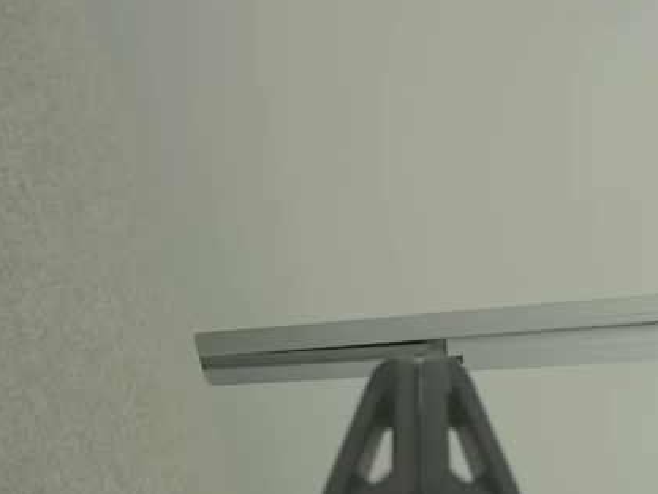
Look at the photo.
Question: Checking: how far is the surface at x=348, y=284 from my camera right now? A rough figure will do. Reply in plain English.
Answer: Somewhere near 29 inches.

Question: Find the distance between the surface at x=628, y=231 and the surface at x=348, y=284. A rough figure will do. Reply in plain English.
Answer: ~10 inches

Question: what is distance of the surface at x=451, y=193 to the camera
A rough figure will do. Reply in plain English.
Answer: I'd estimate 28 inches.

Question: depth of the surface at x=628, y=231
A rough figure will do. Reply in plain English.
Answer: Approximately 27 inches.

Question: Between the surface at x=206, y=304 and the surface at x=461, y=81, which is further from where the shot was taken? Reply in plain English.
Answer: The surface at x=206, y=304 is farther.

Question: How much is the distance from the surface at x=206, y=304 to the surface at x=242, y=396? A rough figure will do. Reply in plain English.
Answer: Best guess: 4 inches.

Question: Work out how far the surface at x=242, y=396 is from the camera's viewpoint. A rough figure will do. Reply in plain English.
Answer: 32 inches.

